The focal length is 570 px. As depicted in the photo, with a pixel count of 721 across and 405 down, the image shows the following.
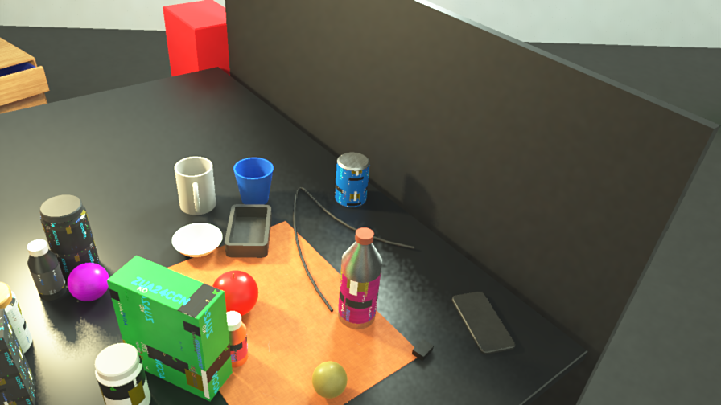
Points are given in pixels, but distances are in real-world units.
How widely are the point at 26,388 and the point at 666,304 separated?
1965 millimetres

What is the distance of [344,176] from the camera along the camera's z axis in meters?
1.283

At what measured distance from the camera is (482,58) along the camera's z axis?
3.507 ft

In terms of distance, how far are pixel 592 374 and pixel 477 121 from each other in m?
0.546

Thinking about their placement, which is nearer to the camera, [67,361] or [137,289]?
[137,289]

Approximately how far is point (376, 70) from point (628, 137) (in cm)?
61.3

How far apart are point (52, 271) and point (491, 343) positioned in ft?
2.592

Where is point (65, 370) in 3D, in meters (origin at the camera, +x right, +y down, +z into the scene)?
(-0.478, 0.272, 0.929)

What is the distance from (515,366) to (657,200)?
0.363 meters

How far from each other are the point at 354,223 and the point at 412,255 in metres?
0.158

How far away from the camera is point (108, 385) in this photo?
809 millimetres

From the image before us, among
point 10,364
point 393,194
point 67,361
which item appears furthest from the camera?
point 393,194

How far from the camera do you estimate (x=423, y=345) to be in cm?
100.5

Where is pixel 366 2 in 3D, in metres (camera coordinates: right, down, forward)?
(0.013, -0.447, 1.276)

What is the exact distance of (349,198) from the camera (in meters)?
1.314

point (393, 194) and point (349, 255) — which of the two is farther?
point (393, 194)

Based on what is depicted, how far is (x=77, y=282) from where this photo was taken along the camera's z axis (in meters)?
1.006

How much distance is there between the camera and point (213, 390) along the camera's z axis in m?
0.898

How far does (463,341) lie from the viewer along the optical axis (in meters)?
1.037

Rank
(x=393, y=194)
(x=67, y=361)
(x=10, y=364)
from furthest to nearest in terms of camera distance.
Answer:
(x=393, y=194), (x=67, y=361), (x=10, y=364)

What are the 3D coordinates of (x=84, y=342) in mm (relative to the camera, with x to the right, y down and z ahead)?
(-470, 239, 974)

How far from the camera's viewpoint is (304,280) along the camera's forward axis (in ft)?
3.708
